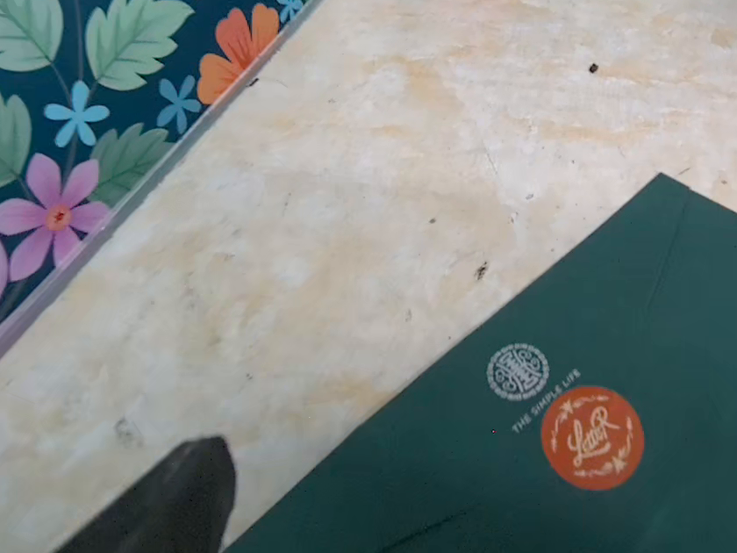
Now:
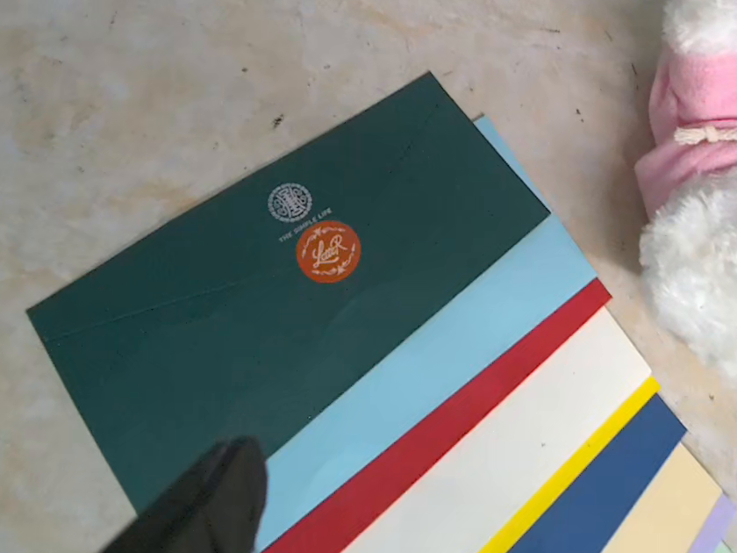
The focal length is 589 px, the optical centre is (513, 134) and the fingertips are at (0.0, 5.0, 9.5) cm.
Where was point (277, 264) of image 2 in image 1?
[518, 469]
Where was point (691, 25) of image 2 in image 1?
out of view
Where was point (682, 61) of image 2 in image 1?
out of view
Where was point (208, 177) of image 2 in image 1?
[403, 359]
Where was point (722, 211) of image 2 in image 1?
out of view
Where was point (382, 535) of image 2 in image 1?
out of view
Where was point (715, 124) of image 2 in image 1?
out of view
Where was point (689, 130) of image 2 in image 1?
out of view
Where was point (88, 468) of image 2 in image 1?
out of view
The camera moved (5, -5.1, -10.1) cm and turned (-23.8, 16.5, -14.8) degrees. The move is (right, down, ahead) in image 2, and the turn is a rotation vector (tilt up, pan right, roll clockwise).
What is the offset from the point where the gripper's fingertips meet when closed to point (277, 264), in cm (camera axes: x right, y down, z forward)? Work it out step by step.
Match in image 1: (518, 469)
Lens distortion: small
Corrected for the turn = (518, 469) rotated by (23.8, -16.5, 14.8) degrees = (303, 175)
Parallax in y = 175 − 264 = -89 px
Pixels from centre = 175 − 134 = 41 px
Depth = (focal length × move down − pixels from centre × move ahead) ÷ parallax = (589 × (-5.1) − 41 × (-10.1)) ÷ (-89) = (-3003.9 − (-414.1)) ÷ (-89) = -2589.8 ÷ (-89) = 29.1 cm
Right of the camera ≈ -11.6 cm
Down from the camera ≈ 6.0 cm
Offset = (right, down, depth) − fingertips = (-11.6, 6.0, 29.1) − (0.0, 5.0, 9.5) = (-11.6, 1.0, 19.6) cm
Between the fingers? no
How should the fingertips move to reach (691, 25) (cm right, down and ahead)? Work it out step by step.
Match in image 1: out of view, so can't triangulate
Depth ≈ 30.0 cm
Right of the camera ≈ 9.1 cm
Down from the camera ≈ -5.2 cm
Offset = (right, down, depth) − fingertips = (9.1, -5.2, 30.0) − (0.0, 5.0, 9.5) = (9.1, -10.2, 20.5) cm
Between the fingers? no
